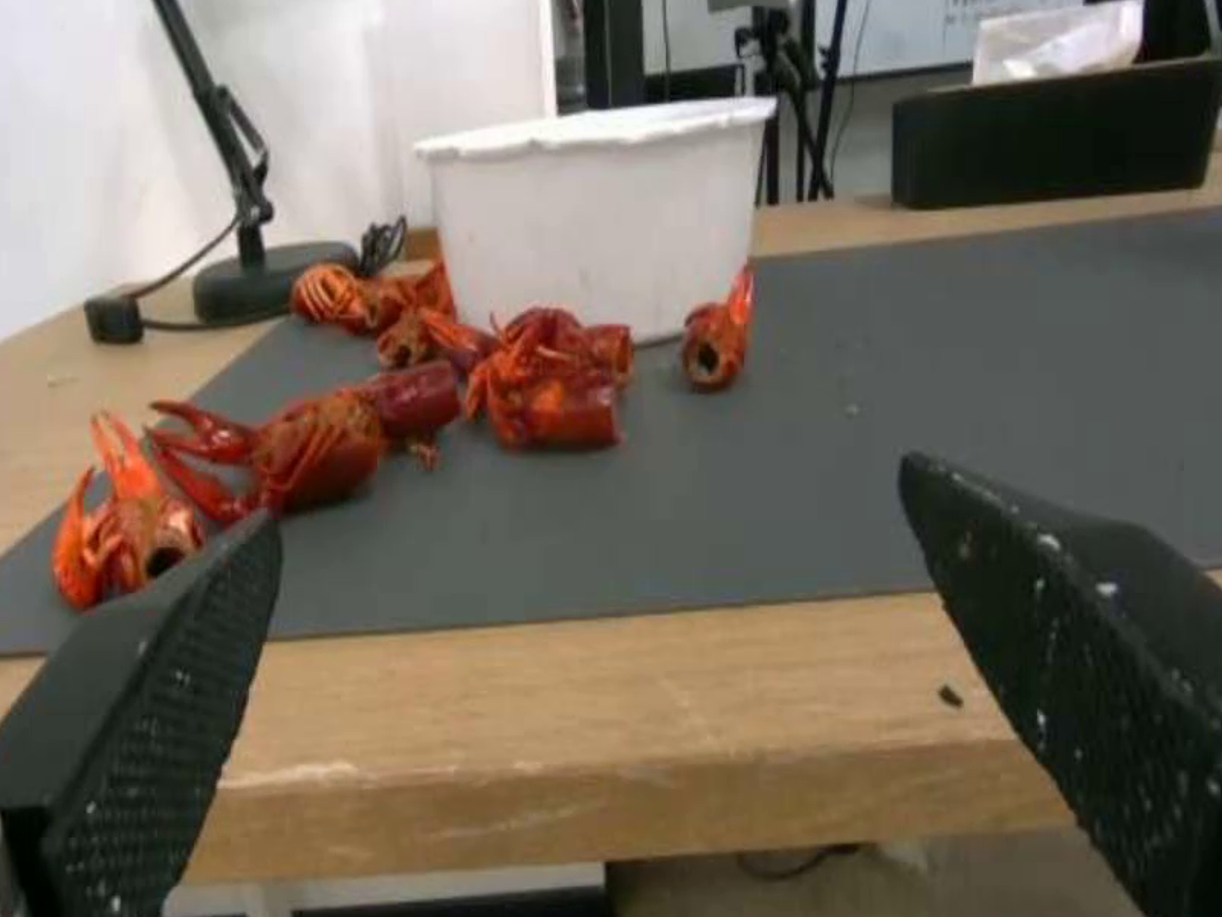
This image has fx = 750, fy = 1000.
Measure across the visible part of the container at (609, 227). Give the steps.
True size: about 17.8 cm
Opposite edges: (442, 246), (752, 212)
Size in pixels = sqrt((752 - 442)^2 + (246 - 212)^2) = 312 px
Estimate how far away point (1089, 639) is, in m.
0.08
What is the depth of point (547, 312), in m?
0.38
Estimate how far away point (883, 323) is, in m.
0.40
